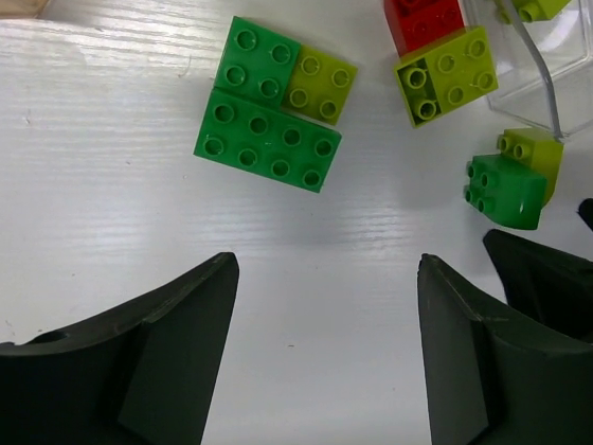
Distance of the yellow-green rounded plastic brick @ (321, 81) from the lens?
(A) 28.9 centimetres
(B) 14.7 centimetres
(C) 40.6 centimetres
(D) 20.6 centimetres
(D) 20.6 centimetres
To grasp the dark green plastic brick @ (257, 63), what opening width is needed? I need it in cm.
3.1 centimetres
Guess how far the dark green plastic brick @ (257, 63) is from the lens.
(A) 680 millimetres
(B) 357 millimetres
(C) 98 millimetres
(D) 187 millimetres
(D) 187 millimetres
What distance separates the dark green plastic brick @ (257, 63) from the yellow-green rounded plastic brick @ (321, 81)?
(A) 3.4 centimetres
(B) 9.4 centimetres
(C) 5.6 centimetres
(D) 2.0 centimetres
(A) 3.4 centimetres
